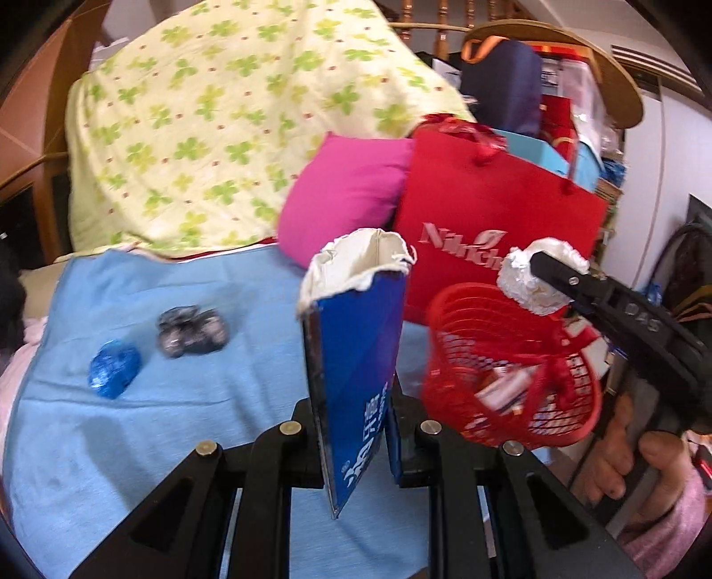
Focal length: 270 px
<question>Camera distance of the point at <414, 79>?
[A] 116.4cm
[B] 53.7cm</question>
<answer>B</answer>
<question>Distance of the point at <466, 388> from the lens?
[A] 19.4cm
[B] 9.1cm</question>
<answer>A</answer>
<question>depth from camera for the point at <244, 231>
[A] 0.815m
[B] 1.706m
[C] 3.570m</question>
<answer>A</answer>
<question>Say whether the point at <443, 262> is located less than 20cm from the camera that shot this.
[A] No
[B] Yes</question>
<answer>A</answer>
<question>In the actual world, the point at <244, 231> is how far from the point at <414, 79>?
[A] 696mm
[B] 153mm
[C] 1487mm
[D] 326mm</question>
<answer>A</answer>
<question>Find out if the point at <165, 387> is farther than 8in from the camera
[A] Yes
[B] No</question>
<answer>A</answer>
